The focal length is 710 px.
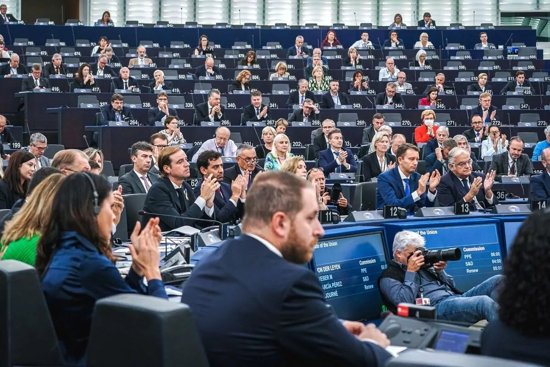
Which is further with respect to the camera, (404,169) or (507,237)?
(404,169)

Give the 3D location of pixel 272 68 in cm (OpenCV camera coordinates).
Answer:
(-4, -224, 1390)

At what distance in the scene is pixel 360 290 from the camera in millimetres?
4051

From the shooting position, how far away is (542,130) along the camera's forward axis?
11031 mm

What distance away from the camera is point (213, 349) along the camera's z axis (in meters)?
1.88

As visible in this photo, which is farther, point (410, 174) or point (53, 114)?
point (53, 114)

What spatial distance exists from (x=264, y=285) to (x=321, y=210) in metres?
2.50

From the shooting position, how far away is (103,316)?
179 cm

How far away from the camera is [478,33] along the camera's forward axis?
1667 cm

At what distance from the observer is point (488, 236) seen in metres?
4.68

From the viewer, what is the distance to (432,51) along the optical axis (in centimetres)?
1542

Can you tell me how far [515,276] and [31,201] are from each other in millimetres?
1828

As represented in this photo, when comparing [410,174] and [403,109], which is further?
[403,109]

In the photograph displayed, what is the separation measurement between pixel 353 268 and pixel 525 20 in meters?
18.2

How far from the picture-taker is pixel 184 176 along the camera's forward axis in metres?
4.88

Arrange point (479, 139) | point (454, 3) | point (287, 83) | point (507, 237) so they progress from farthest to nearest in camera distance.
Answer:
point (454, 3) > point (287, 83) > point (479, 139) > point (507, 237)

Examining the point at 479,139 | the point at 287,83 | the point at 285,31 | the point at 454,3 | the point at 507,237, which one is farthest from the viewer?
the point at 454,3

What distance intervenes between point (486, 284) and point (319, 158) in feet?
14.3

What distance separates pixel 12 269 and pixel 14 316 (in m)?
0.15

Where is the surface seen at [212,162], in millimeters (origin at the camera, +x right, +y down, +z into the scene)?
(-448, -149, 5117)

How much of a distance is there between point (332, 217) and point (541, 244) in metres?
2.70

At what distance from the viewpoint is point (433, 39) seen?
16.6 m

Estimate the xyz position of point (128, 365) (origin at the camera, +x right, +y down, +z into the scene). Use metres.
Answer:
(-0.36, 0.45, 1.75)
